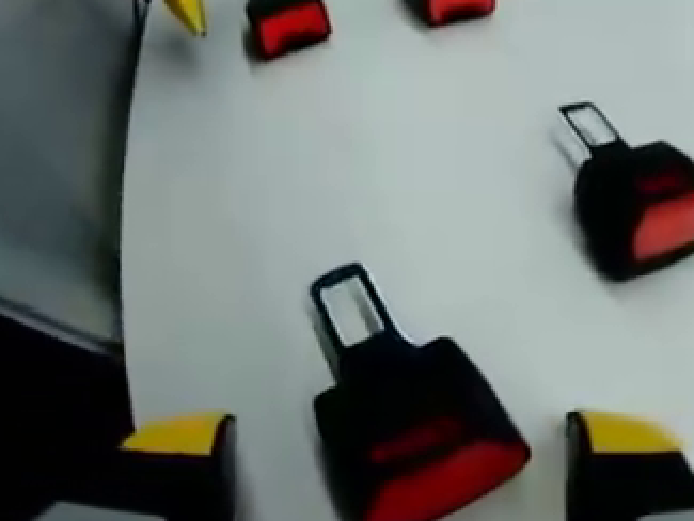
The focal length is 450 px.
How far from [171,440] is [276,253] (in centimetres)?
9.9

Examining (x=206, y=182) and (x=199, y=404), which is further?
(x=206, y=182)

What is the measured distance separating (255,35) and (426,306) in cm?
20.7

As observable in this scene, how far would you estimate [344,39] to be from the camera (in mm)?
269

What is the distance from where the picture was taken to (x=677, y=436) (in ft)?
0.367

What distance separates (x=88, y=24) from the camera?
0.310 m

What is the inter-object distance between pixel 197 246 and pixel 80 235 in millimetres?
79

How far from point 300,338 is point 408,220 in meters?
0.064

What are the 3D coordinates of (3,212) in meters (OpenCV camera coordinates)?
(-0.161, -0.018, 0.164)

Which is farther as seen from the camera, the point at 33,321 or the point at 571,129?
the point at 571,129

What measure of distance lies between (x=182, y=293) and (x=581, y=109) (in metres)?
0.198

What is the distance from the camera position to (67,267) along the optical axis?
189 millimetres

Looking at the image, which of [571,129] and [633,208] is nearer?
[633,208]

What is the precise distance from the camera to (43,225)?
18.9 centimetres

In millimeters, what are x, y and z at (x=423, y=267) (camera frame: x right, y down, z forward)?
(29, 3, 168)

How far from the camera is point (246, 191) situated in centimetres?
20.7

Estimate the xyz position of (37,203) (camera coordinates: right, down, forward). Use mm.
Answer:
(-160, -25, 191)

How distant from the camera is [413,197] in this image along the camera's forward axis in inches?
7.34

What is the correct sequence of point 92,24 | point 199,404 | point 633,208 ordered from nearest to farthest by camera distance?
point 633,208
point 199,404
point 92,24

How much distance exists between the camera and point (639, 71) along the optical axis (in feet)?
0.679

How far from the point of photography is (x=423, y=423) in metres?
0.109

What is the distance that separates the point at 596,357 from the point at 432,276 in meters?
0.067

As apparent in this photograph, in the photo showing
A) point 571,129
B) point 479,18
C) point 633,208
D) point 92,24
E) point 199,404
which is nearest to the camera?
point 633,208
